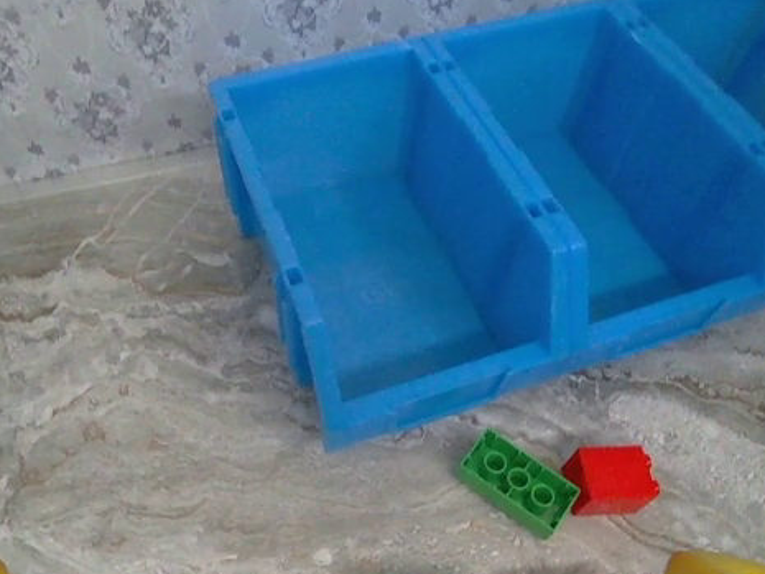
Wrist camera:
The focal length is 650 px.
the green brick @ column 525, row 489 overall length (meters):
0.06
breadth of the green brick @ column 525, row 489 (meters):
0.04
measured distance the bright blue three-compartment plastic bin @ column 500, row 208 to the green brick @ column 525, row 489 (meters):
0.17
